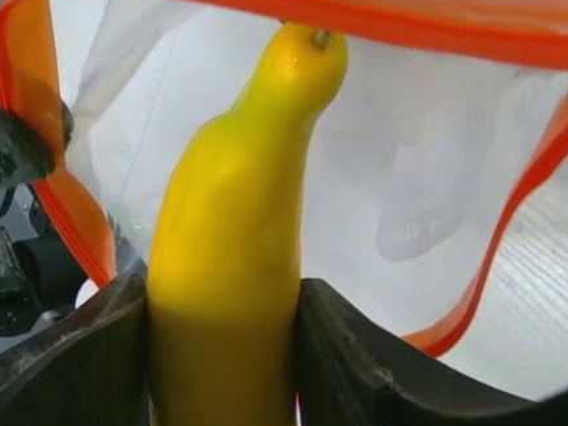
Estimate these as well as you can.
the yellow banana at (236, 280) offset from gripper (L/R): 0.4 cm to the right
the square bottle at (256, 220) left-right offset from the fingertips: No square bottle in this image
